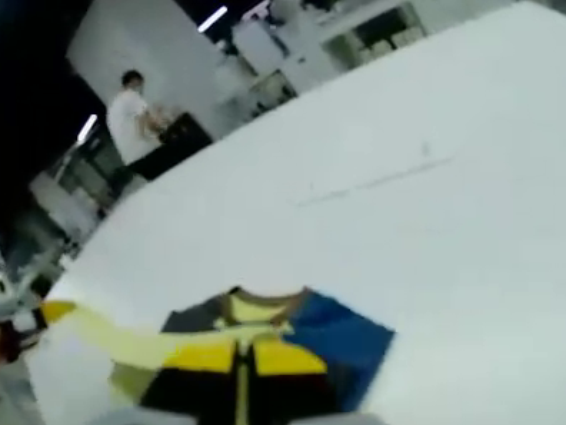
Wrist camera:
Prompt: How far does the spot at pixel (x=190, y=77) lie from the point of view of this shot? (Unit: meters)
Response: 2.67 metres.

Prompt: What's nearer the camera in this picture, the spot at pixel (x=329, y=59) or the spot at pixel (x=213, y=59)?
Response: The spot at pixel (x=329, y=59).

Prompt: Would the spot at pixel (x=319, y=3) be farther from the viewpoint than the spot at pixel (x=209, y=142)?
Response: Yep.

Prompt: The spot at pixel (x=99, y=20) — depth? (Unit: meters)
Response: 2.09 metres.

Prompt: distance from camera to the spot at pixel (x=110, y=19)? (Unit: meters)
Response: 2.07 metres.

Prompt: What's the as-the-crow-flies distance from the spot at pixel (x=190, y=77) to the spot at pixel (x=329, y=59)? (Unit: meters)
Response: 1.42 metres.

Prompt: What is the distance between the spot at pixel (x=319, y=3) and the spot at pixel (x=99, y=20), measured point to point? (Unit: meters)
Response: 3.99 metres.

